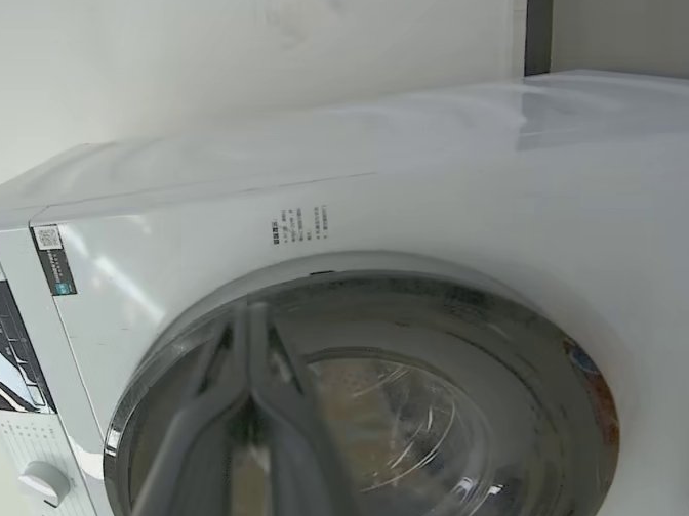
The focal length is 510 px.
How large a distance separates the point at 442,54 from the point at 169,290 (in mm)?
736

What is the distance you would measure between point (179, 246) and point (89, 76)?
68.0cm

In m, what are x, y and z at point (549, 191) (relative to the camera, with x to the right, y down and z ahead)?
(0.158, -0.051, 0.444)

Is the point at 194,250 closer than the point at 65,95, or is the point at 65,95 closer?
the point at 194,250

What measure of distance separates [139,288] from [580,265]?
37.7 centimetres

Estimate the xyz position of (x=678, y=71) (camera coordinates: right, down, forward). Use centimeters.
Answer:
(40.1, -22.7, 71.3)

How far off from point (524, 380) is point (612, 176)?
0.18 meters

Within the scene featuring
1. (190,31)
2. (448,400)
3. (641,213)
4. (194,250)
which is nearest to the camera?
(194,250)

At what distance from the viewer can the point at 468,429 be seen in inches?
21.58

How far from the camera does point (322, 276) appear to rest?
396 millimetres

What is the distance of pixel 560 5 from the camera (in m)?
0.94

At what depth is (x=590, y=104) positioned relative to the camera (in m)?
0.59

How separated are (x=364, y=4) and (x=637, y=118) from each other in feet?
1.84

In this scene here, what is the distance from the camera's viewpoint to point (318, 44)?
0.93 m

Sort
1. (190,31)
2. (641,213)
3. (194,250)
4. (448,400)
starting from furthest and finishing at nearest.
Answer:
(190,31)
(448,400)
(641,213)
(194,250)

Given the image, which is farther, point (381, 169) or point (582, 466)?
point (582, 466)

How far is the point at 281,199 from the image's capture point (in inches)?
16.07

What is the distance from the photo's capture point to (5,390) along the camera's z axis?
17.53 inches

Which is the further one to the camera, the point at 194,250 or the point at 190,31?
the point at 190,31

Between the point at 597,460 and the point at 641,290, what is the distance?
0.16 meters

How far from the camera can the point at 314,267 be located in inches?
16.17

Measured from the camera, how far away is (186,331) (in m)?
0.40

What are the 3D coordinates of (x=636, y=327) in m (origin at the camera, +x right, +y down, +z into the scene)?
(0.258, 0.064, 0.508)
